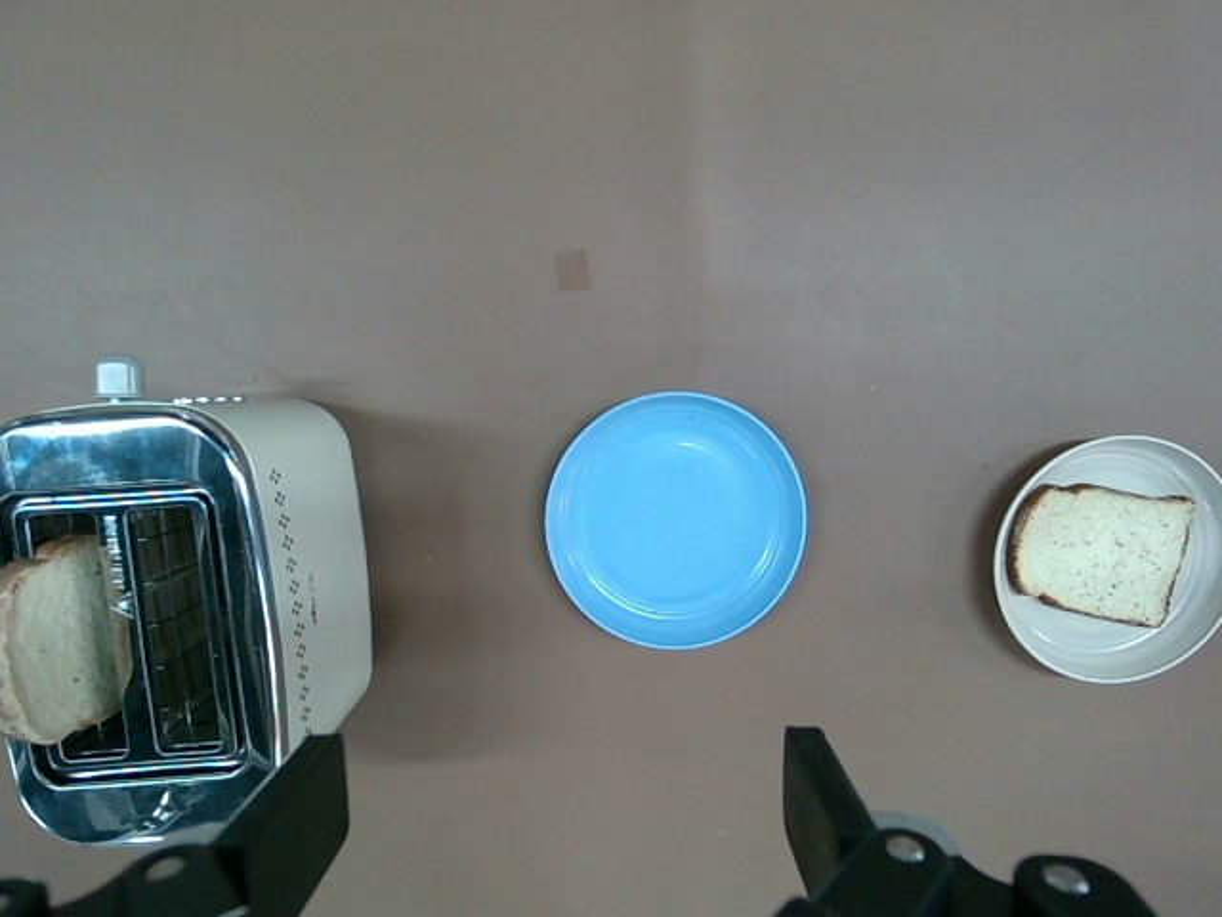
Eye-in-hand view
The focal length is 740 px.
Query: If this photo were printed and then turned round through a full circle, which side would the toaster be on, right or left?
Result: left
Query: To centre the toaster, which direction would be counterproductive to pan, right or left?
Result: right
